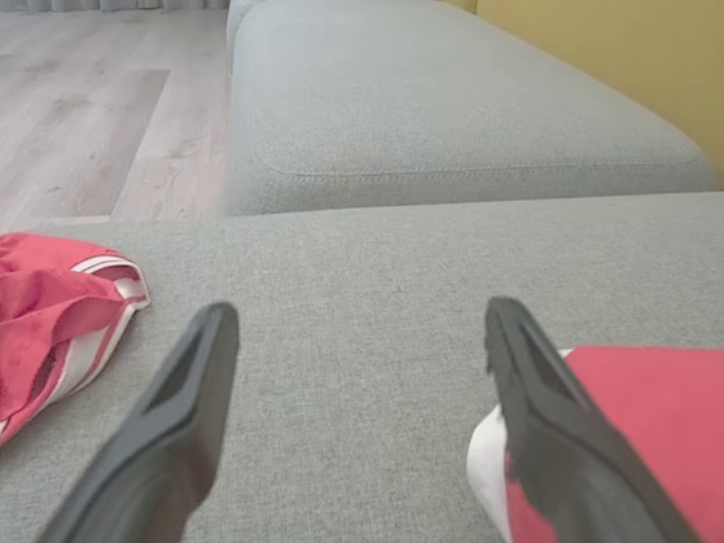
Q1. The spot at [273, 126] vs the spot at [149, 47], which is nearer the lens? Answer in a sentence.
A1. The spot at [273, 126] is the nearer one.

Q2. The spot at [8, 30] vs the spot at [38, 86]: is the first one nearer the camera? Answer yes or no.
A2. No.

Q3. Say the depth of the spot at [258, 187]. Answer in a sentence.
A3. The camera is 67.3 cm from the spot at [258, 187].

